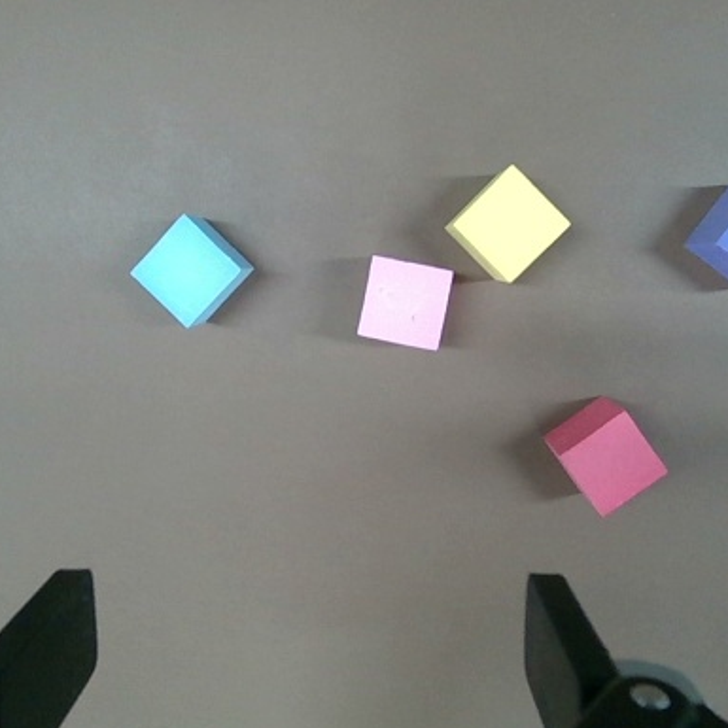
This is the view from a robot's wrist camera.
Which horizontal and vertical shift centers the end effector on the yellow block at pixel (507, 225) (metres)? Answer in a sentence.
Before approaching the yellow block at pixel (507, 225), the arm must first move 0.119 m right and 0.111 m up.
Is the gripper to the left of the red-pink block at pixel (604, 452) in the image? Answer yes or no.
Yes
Shift the hand to face the pink block at pixel (407, 297): how much over and up or down (metres)? Answer in a sentence.
Lining the jaws up with the pink block at pixel (407, 297) requires a translation of 0.047 m right and 0.059 m up.
What forward distance along the gripper's pointing direction separates the fingertips from the red-pink block at pixel (604, 452) (metres)? Answer in a sentence.
Ignoring sideways offset, the red-pink block at pixel (604, 452) is ahead of the fingertips along the approach axis by 0.379 m.
